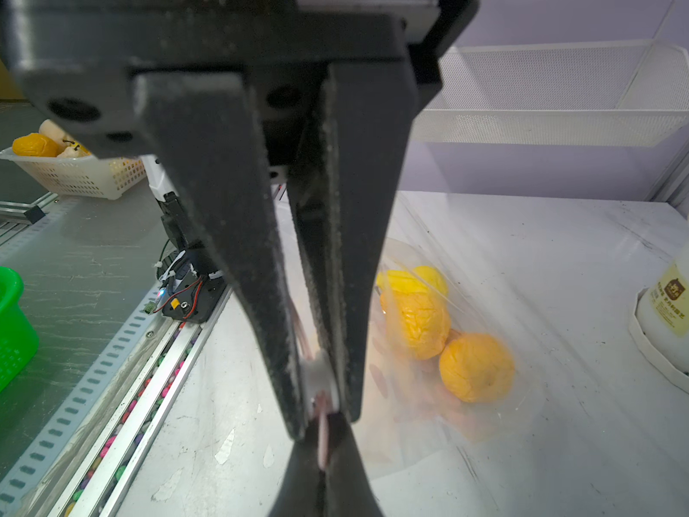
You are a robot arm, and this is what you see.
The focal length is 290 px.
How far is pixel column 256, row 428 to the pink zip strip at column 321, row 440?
0.280 m
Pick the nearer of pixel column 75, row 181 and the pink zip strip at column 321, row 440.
the pink zip strip at column 321, row 440
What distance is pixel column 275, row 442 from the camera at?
0.299 m
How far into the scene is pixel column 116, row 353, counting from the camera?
0.365 m
